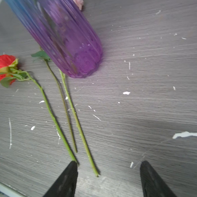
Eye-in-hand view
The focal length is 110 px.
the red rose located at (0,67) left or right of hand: left
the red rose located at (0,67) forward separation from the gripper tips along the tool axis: 26.7 cm
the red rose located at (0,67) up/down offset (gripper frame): up by 2.3 cm
